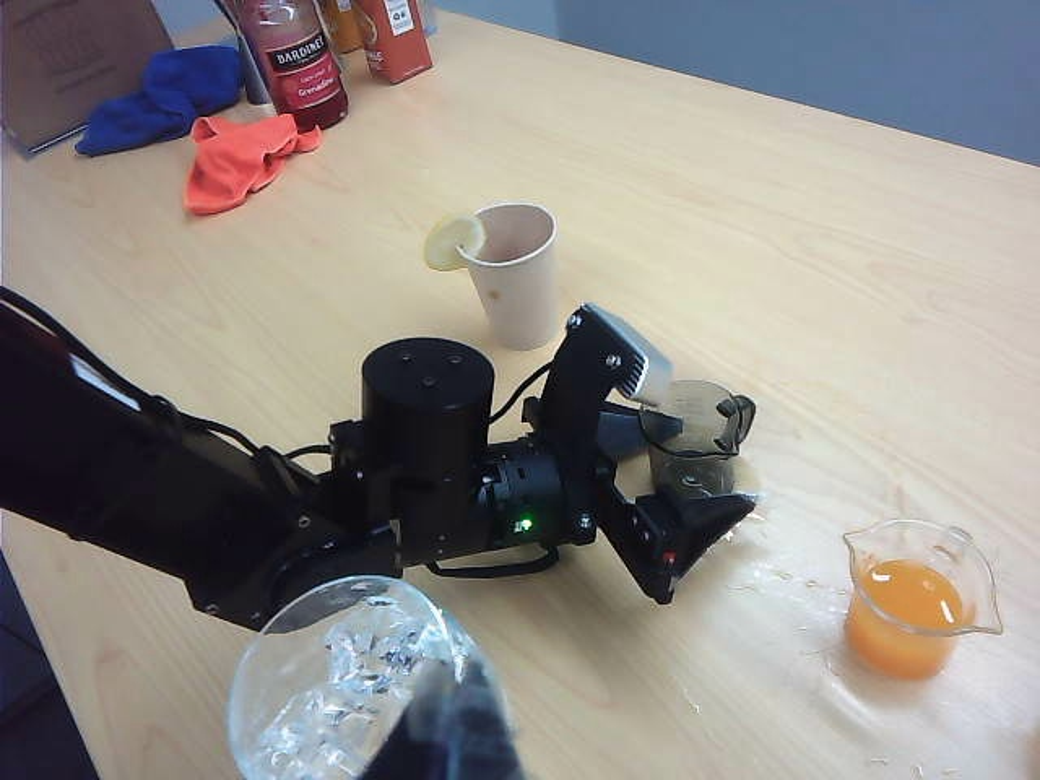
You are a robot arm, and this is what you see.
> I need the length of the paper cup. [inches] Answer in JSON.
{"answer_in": 4.3}
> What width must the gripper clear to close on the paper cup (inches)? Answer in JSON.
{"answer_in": 2.4}
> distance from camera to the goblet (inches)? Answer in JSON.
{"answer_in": 8.9}
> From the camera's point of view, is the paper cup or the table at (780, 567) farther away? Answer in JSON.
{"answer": "paper cup"}
